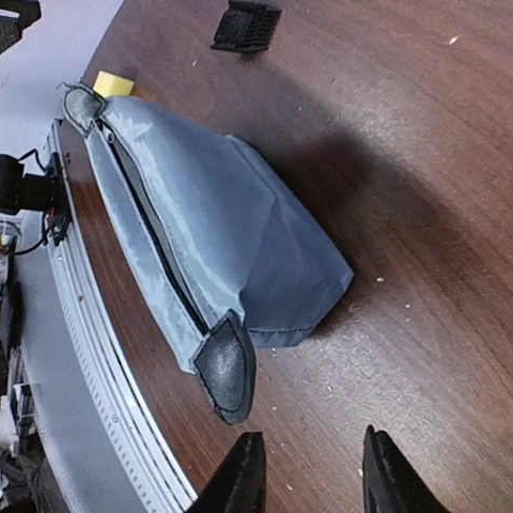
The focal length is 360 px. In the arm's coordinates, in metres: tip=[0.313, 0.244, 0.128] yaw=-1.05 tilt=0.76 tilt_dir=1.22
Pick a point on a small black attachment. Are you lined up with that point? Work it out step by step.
Small black attachment: pixel (246, 27)
Spot straight below the gripper: (418, 376)
Offset right in the picture ~ -0.116 m
Offset up in the picture ~ 0.273 m
Picture right, in the arm's axes = (cos(yaw), sin(yaw)) = (cos(-1.05), sin(-1.05)) = (0.498, -0.867)
Picture up, in the arm's axes = (-sin(yaw), cos(yaw)) = (0.867, 0.498)
Move = offset right * picture right + offset up * picture up = -0.116 * (0.498, -0.867) + 0.273 * (0.867, 0.498) = (0.179, 0.237) m
Target = tip + move = (0.313, 0.244) + (0.179, 0.237) = (0.492, 0.481) m
Distance to move = sqrt(0.179**2 + 0.237**2) = 0.297 m
Lined up (within 0.02 m)? 0.297 >= 0.02, so no
